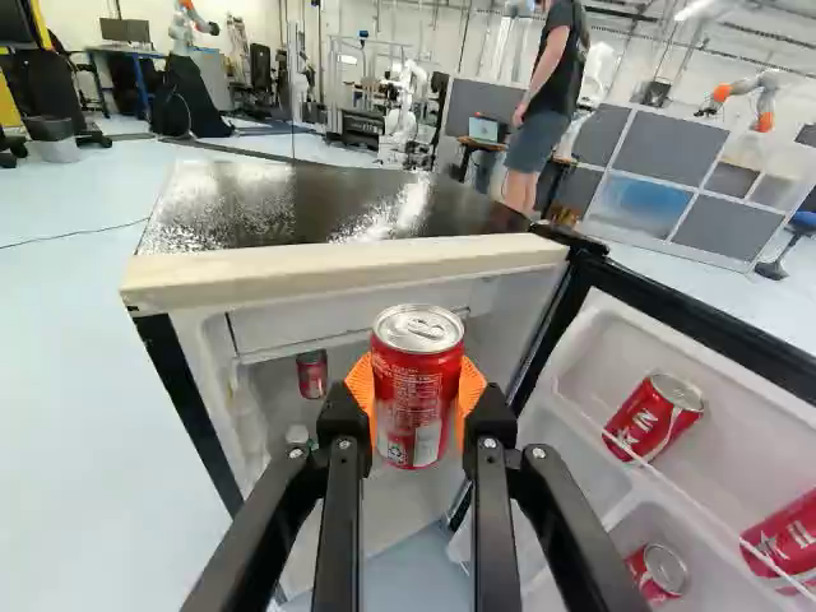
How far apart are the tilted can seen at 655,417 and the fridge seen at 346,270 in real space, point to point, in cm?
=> Taking depth into account, the tilted can seen at 655,417 and the fridge seen at 346,270 are 33.7 cm apart.
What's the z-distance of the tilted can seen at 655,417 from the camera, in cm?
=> From the viewpoint of this photo, the tilted can seen at 655,417 is 30.9 cm away.
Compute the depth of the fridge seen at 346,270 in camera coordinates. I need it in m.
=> The camera sees the fridge seen at 346,270 at a depth of 0.265 m.
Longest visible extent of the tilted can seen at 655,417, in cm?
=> The longest measurement of the tilted can seen at 655,417 is around 10.7 cm.
